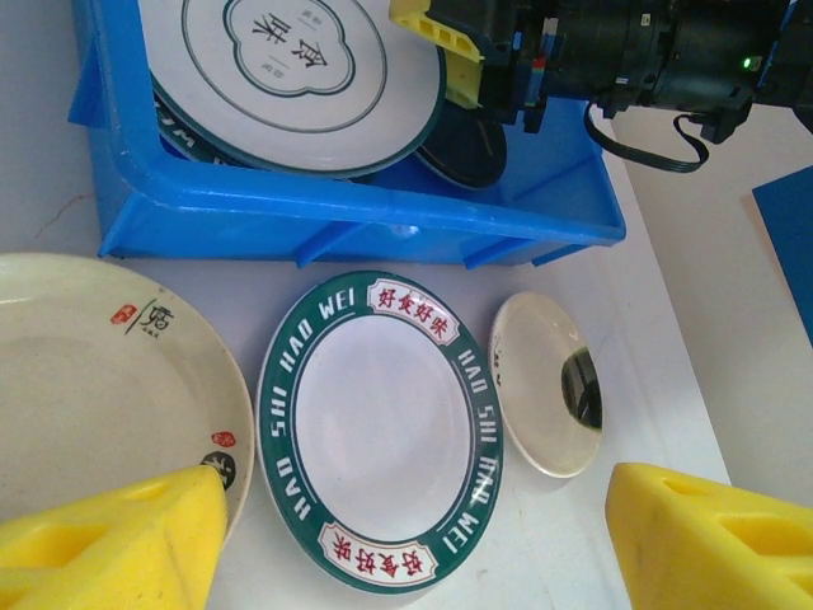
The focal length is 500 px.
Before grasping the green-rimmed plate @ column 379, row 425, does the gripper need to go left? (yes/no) yes
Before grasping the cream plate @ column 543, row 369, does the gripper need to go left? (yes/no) no
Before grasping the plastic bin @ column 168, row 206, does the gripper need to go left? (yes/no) yes
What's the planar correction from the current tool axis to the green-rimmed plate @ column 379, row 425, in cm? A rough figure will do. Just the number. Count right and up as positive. [-2, -12]
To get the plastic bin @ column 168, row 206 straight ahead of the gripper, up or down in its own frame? up
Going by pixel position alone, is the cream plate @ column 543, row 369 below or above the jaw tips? above
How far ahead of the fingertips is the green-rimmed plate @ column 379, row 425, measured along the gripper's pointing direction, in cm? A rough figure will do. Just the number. 17
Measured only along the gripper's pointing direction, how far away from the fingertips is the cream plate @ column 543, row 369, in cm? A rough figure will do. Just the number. 29
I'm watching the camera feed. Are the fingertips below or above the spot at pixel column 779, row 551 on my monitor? above
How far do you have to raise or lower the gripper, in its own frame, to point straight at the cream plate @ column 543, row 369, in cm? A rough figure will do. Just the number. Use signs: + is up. -16
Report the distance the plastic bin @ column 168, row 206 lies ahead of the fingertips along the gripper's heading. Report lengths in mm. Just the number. 100
